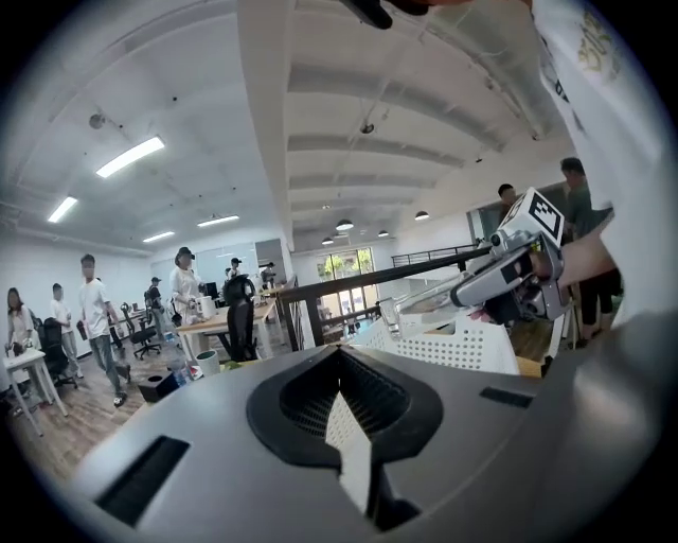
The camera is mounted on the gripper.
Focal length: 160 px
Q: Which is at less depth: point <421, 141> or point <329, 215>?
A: Point <421, 141>.
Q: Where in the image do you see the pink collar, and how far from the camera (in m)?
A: Not visible.
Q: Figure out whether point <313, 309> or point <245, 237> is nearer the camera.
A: Point <313, 309>.
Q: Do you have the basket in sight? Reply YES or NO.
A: YES.
